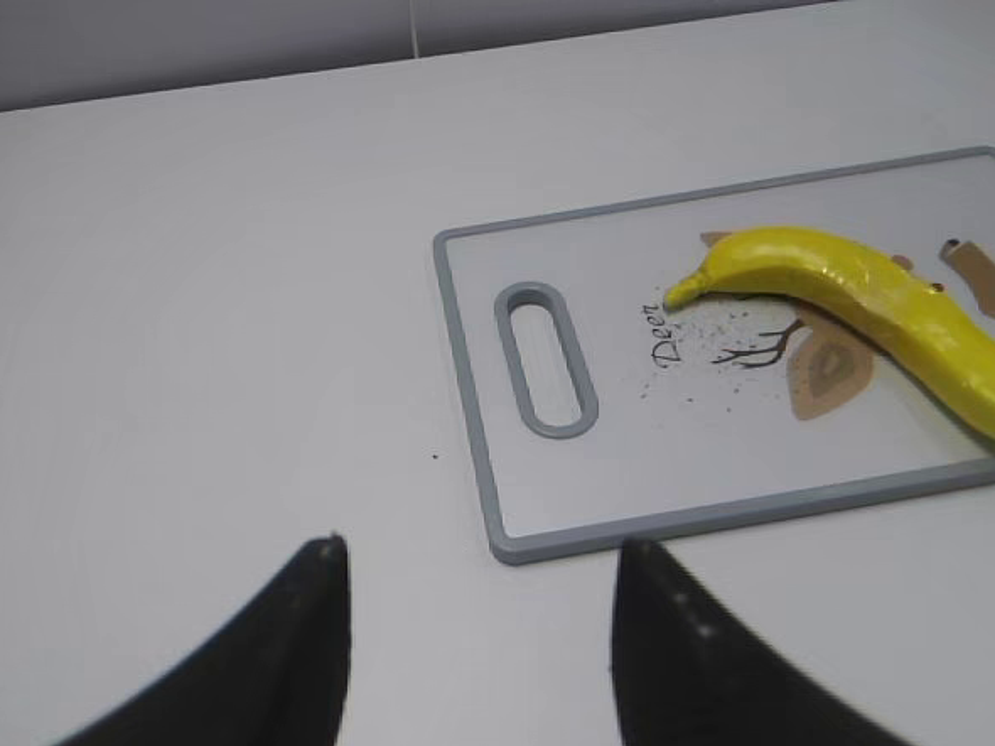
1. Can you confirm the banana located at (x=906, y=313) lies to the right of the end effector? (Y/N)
Y.
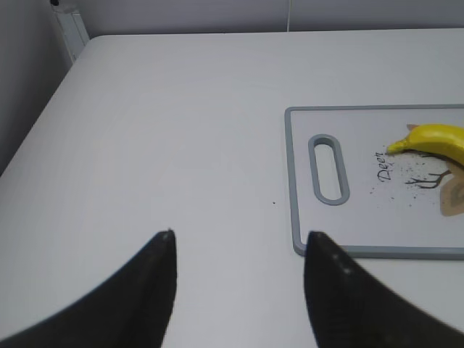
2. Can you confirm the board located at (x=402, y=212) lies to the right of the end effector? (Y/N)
Y.
